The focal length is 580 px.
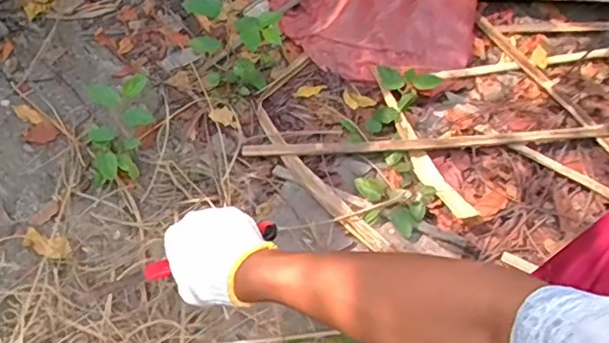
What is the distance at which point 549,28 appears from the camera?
1.190 meters

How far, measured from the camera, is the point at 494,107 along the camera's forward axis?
1.080 meters

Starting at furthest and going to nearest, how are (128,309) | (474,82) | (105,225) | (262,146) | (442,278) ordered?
(474,82), (262,146), (105,225), (128,309), (442,278)

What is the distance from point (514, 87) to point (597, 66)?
17.2cm

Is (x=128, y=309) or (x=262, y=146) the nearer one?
(x=128, y=309)

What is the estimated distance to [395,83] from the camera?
103.8 centimetres

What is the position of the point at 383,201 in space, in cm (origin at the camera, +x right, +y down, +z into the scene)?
(11.8, 4.4, 90.9)

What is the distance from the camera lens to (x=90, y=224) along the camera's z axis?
0.900m

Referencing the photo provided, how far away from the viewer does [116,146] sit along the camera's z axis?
93.6 centimetres

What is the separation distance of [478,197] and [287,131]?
1.097 feet

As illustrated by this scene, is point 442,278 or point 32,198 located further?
point 32,198

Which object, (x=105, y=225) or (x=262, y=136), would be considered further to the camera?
(x=262, y=136)

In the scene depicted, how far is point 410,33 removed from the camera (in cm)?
115.8

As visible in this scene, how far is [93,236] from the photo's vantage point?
0.890m

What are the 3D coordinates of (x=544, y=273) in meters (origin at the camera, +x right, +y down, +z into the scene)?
(0.255, 0.108, 0.658)

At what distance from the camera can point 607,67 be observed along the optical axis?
114.7 centimetres

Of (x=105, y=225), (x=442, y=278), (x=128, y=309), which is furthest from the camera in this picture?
(x=105, y=225)

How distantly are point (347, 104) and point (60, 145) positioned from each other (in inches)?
20.29

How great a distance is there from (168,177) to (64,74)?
33.1 centimetres

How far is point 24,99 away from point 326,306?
792 millimetres

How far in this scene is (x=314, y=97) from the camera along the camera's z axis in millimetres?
1083

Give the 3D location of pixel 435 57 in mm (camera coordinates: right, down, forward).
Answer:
(254, -222, 1151)

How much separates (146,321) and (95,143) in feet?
0.998
